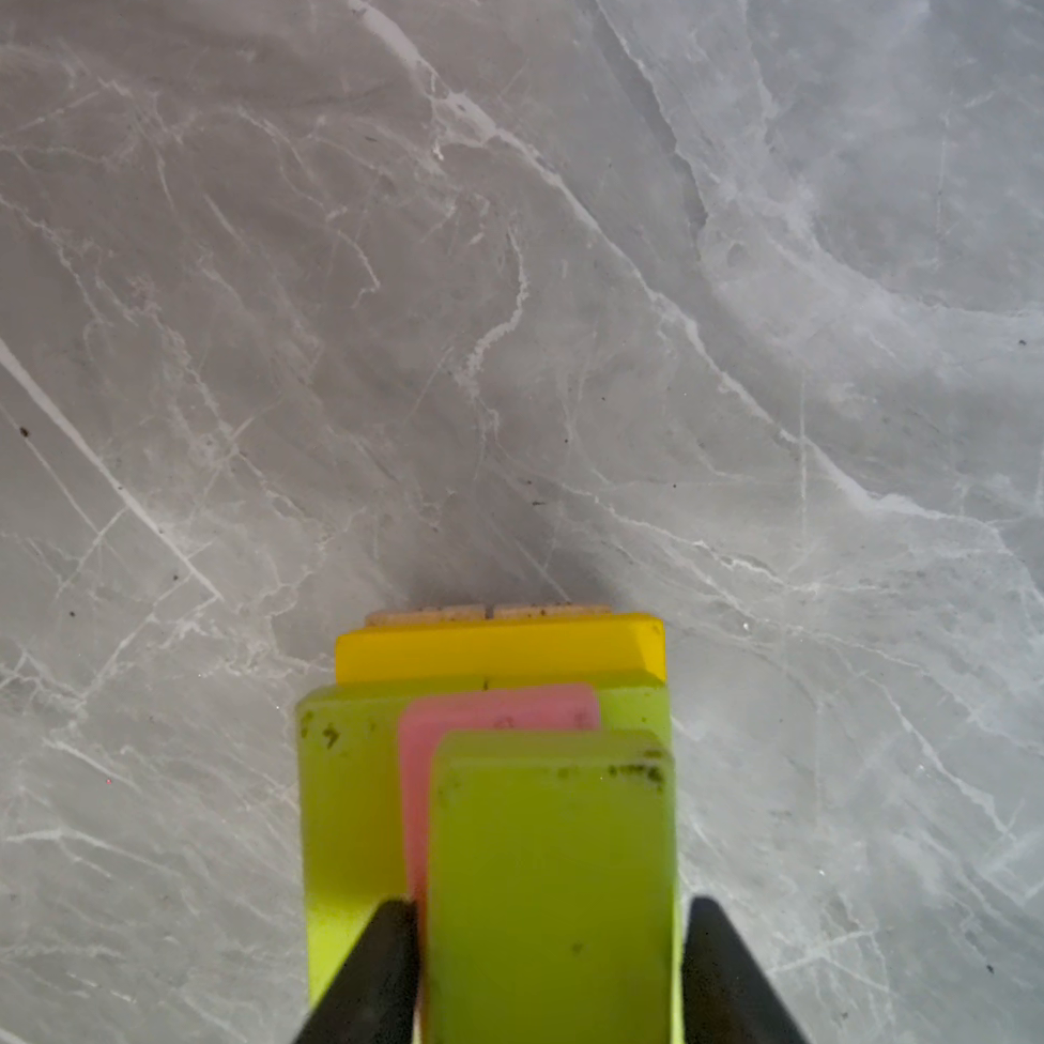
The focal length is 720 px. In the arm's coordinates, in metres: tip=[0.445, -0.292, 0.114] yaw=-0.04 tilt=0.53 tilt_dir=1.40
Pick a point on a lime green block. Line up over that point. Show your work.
Lime green block: pixel (550, 825)
Spot straight below the gripper: (543, 945)
Error right in the image ≈ 0.000 m
Error up in the image ≈ 0.017 m
Image right, in the arm's axes = (cos(yaw), sin(yaw)) = (cos(-0.04), sin(-0.04)) = (0.999, -0.040)
Image up, in the arm's axes = (-sin(yaw), cos(yaw)) = (0.040, 0.999)
Move = error right · image right + error up · image up = 0.000 · (0.999, -0.040) + 0.017 · (0.040, 0.999) = (0.001, 0.017) m
Goal = tip + move = (0.445, -0.292) + (0.001, 0.017) = (0.446, -0.275) m
Length of the move = √(0.001² + 0.017²) = 0.017 m
Lined up before moving (within 0.02 m)? 0.017 < 0.02, so yes
